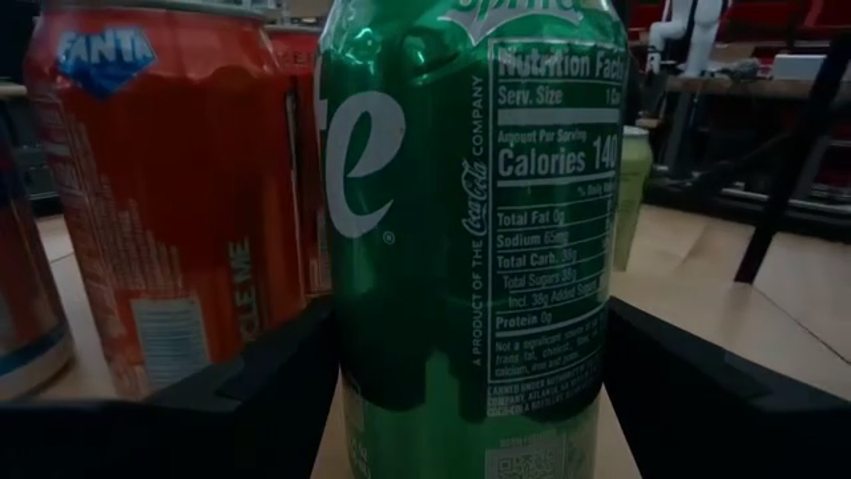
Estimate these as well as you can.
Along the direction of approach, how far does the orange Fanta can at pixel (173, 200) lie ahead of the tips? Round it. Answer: About 0.01 meters.
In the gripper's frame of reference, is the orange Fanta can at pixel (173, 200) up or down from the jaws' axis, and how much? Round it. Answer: 0.03 meters up.
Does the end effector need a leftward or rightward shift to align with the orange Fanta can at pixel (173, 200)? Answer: Left.
